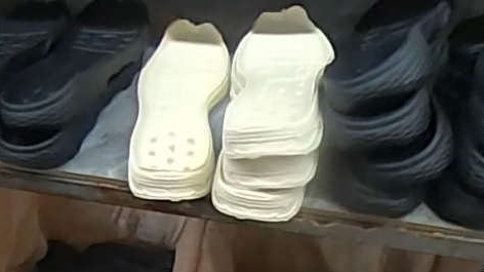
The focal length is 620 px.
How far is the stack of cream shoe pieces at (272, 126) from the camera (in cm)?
63.5
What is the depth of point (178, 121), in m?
0.667
